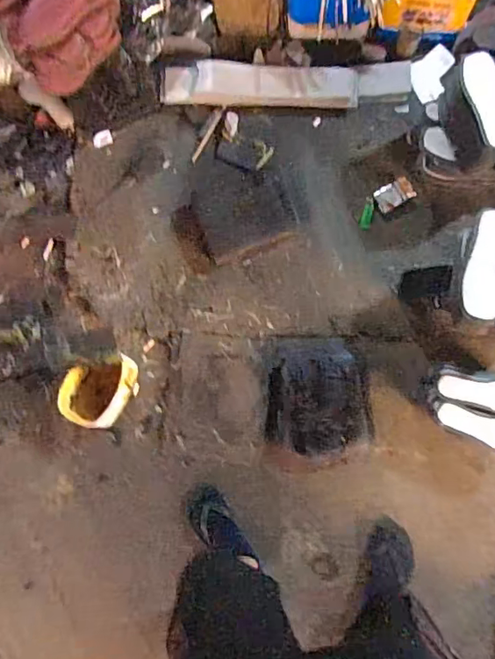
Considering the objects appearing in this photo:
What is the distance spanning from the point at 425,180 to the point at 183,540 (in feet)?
3.67

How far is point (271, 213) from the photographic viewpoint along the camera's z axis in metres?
1.45

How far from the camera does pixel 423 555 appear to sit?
1.30m

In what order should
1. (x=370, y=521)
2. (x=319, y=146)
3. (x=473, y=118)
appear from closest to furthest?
(x=473, y=118)
(x=370, y=521)
(x=319, y=146)

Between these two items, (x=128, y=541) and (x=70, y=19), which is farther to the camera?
(x=128, y=541)

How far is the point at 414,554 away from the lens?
1.30 m

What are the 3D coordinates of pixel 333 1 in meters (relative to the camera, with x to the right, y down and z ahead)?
(0.209, -0.802, 1.276)

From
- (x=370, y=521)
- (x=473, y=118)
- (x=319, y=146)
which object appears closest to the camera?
(x=473, y=118)

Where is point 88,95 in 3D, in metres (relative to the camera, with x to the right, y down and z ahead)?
(-0.447, -0.659, 1.475)

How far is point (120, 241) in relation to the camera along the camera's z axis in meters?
1.48

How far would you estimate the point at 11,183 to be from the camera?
4.999 ft

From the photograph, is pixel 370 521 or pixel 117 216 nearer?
pixel 370 521

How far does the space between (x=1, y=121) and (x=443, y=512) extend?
1632mm

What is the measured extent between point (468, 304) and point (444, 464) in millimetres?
450

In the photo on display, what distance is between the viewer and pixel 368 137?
1442mm

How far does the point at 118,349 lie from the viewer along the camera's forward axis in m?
1.35

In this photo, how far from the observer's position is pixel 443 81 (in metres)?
1.39

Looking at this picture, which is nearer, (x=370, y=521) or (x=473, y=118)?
(x=473, y=118)

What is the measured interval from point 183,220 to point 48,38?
1.748 feet

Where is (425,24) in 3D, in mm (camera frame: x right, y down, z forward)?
(469, -804, 1376)

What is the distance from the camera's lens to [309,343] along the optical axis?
1.39 metres

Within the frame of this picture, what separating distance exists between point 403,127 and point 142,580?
4.521 feet

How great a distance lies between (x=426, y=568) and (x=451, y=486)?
0.683 feet
